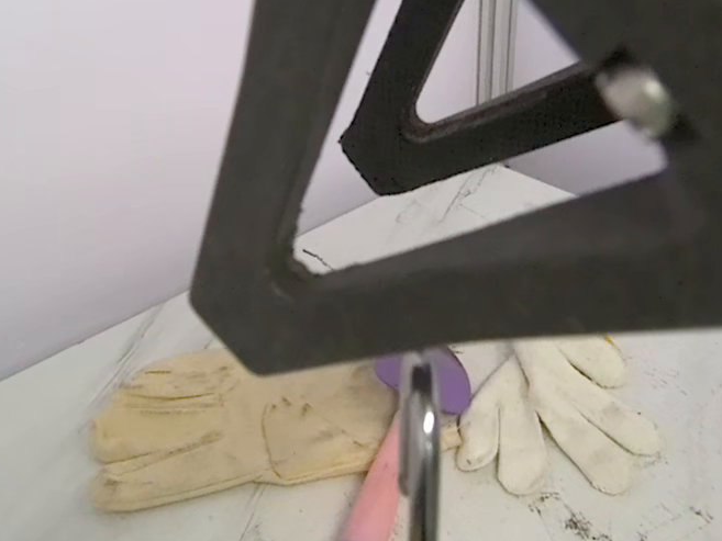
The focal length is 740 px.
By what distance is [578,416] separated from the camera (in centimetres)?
51.6

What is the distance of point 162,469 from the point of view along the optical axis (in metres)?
0.486

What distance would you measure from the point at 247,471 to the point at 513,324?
0.434 meters

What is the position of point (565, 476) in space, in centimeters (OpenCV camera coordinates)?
(13.0, 12.2, 48.3)

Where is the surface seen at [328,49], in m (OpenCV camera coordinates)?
(-0.003, -0.020, 0.072)

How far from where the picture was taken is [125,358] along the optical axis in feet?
1.945

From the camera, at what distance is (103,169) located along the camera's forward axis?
596 millimetres

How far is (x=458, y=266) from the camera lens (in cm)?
7.9

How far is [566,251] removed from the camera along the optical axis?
0.237ft

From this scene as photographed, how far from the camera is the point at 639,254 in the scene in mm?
66

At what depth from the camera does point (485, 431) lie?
19.82 inches

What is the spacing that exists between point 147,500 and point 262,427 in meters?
0.088

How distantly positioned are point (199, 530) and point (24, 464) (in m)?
0.139

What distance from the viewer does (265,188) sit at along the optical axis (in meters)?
0.086

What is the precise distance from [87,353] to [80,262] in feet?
0.233

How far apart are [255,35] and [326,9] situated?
10 mm

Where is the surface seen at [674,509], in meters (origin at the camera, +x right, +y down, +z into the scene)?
(0.190, 0.135, 0.460)
